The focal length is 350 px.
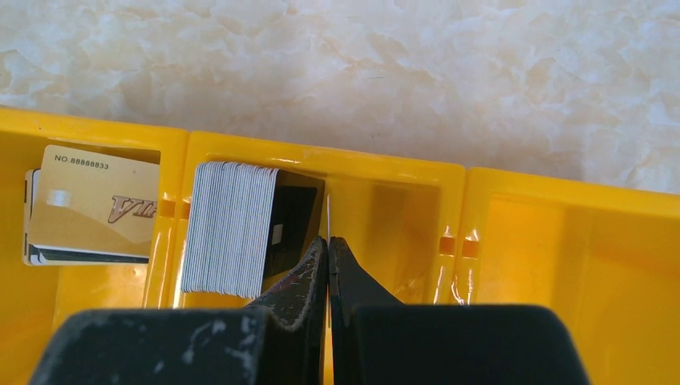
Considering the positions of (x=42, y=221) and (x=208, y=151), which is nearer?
(x=208, y=151)

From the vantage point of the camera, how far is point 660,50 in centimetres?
22.0

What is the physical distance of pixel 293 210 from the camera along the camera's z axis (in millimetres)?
165

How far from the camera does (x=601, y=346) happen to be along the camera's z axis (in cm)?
19.5

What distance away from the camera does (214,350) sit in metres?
0.031

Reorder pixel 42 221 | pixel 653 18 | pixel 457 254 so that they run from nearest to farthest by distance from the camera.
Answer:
pixel 457 254
pixel 42 221
pixel 653 18

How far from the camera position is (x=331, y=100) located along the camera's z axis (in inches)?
8.72

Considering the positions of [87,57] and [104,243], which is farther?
[87,57]

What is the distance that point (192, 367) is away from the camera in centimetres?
3.0

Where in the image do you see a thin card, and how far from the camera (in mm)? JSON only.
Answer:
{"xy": [328, 218], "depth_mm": 212}

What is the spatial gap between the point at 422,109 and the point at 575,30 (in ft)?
0.364

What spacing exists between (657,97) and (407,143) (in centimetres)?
16.4

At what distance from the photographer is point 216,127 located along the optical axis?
0.223m

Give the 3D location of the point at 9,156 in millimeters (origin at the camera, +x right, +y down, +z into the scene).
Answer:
(-174, -20, 180)

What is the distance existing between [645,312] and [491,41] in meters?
0.174

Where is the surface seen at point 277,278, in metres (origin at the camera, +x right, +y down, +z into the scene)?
(-0.029, 0.039, 0.161)

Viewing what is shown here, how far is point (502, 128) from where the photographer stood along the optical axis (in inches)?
8.72

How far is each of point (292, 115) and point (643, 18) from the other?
23.3 cm

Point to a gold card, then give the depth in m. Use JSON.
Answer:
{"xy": [96, 204], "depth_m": 0.191}
